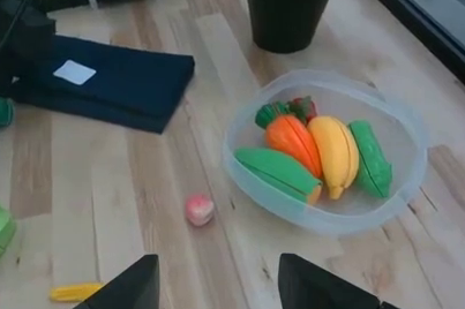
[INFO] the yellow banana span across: 35 mm.
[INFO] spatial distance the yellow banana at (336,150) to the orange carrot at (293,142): 39 mm.
